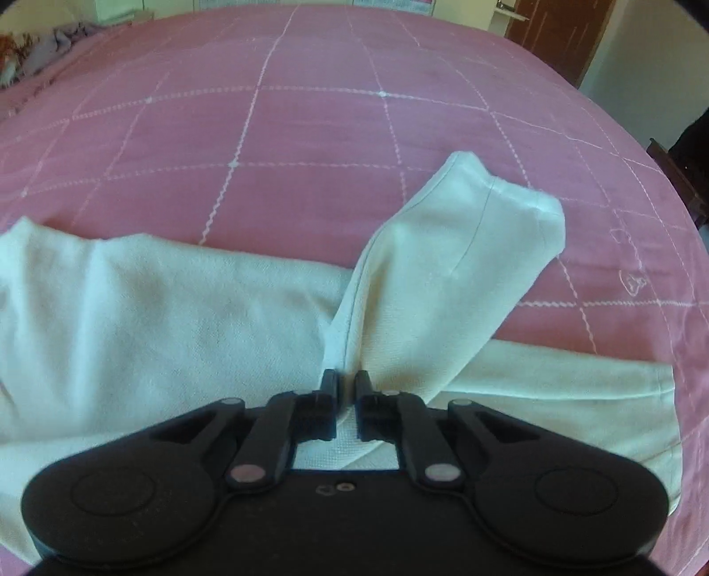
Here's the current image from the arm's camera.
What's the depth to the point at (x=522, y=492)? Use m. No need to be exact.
0.05 metres
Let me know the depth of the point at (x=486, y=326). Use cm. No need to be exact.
18 centimetres
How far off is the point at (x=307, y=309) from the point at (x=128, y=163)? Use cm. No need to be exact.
27 centimetres
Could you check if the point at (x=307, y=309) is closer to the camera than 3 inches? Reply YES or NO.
NO
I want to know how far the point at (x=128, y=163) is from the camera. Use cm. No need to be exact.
27 centimetres
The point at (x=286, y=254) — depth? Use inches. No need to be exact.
9 inches
